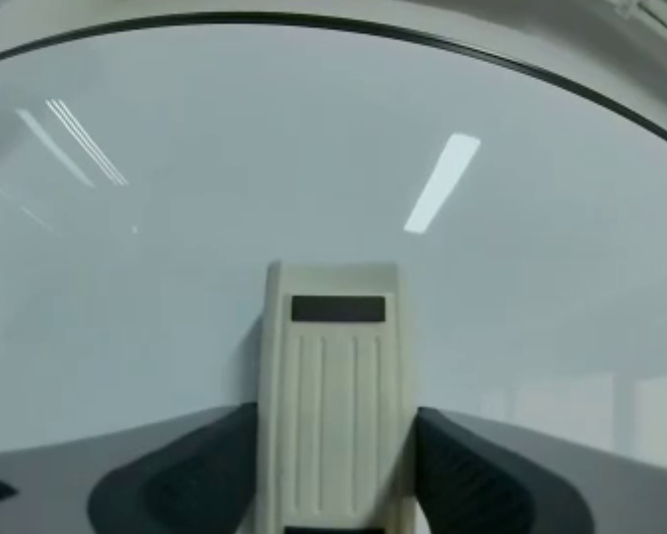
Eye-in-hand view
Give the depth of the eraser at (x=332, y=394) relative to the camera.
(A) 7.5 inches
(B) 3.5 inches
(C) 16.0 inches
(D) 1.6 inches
B
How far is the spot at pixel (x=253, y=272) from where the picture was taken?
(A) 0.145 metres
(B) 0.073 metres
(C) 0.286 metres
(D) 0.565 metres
A
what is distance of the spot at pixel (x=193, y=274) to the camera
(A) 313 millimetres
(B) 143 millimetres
B
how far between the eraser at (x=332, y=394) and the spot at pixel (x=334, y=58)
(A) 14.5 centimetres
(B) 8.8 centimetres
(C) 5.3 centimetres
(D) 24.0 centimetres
D
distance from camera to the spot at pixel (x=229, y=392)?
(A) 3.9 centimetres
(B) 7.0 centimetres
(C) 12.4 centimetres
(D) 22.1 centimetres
C
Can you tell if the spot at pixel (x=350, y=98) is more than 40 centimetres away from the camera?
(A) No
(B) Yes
A
